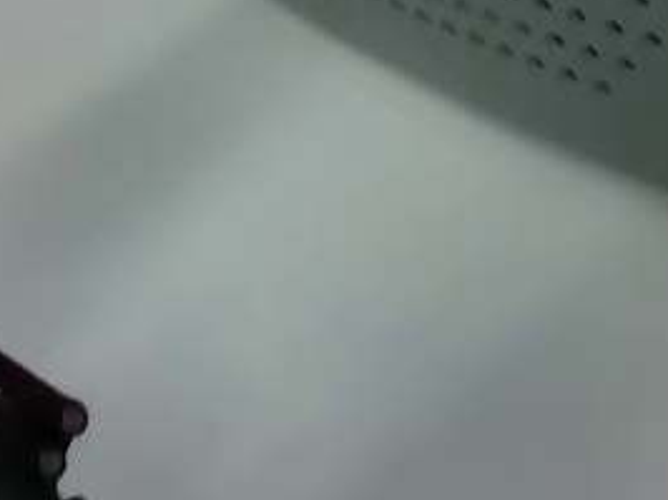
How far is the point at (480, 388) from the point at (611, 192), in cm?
6.1 cm

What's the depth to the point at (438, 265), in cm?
36.9 cm

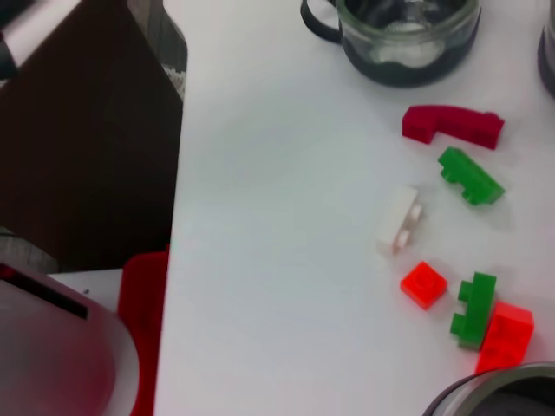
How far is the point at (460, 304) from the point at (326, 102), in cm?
13.9 cm

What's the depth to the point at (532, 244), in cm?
25.1 cm

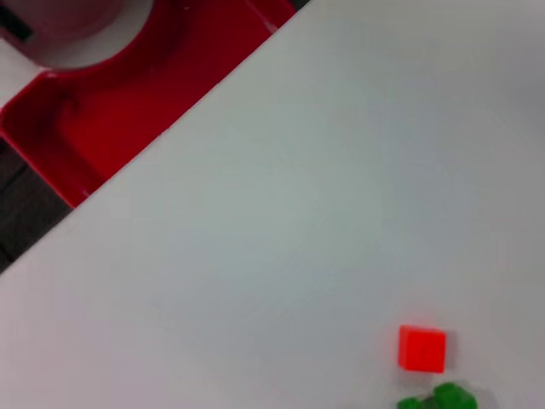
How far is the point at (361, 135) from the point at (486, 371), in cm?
10.8 cm

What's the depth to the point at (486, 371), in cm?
21.0 cm

